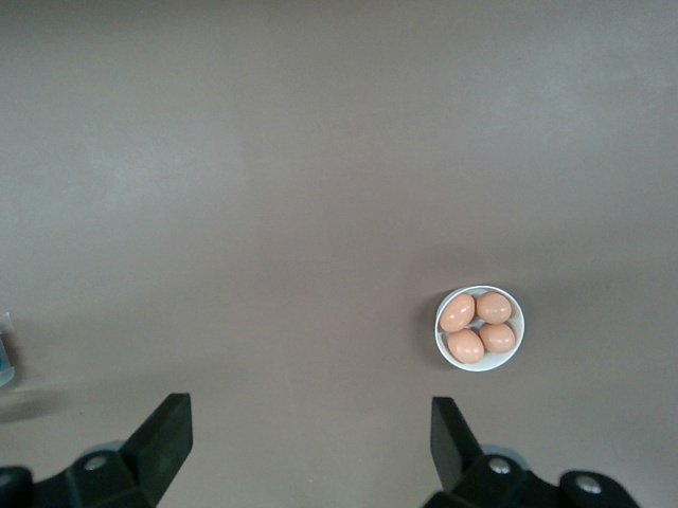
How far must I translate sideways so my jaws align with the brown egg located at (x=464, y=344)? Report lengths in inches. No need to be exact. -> Right: 7 in
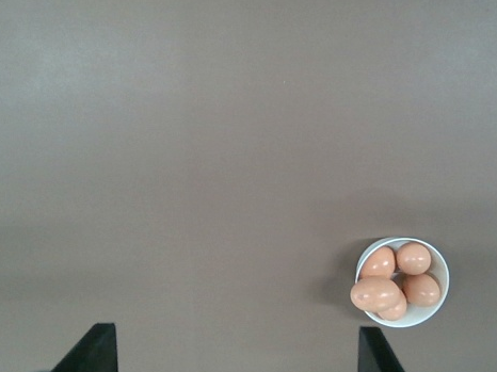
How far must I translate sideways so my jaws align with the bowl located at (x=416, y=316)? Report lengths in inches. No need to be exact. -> Right: 8 in
